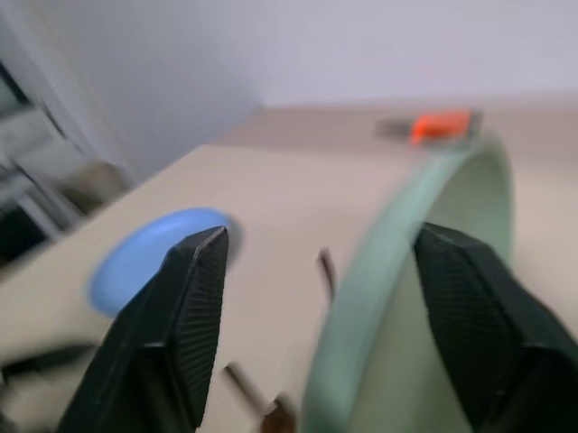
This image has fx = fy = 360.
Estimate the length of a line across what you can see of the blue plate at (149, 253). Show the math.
Actual size ≈ 18.9 cm
Endpoints: (89, 301), (207, 208)
Size in pixels = √((207 − 89)² + (301 − 208)²) = 150 px
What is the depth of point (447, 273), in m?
0.079
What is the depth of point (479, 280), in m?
0.070
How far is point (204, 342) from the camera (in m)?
0.073
